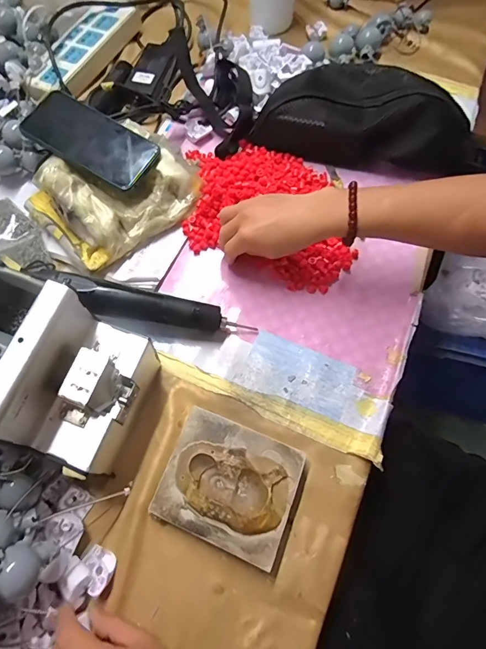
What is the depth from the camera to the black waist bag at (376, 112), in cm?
49.6
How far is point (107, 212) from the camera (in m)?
0.446
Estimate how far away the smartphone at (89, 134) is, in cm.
46.2
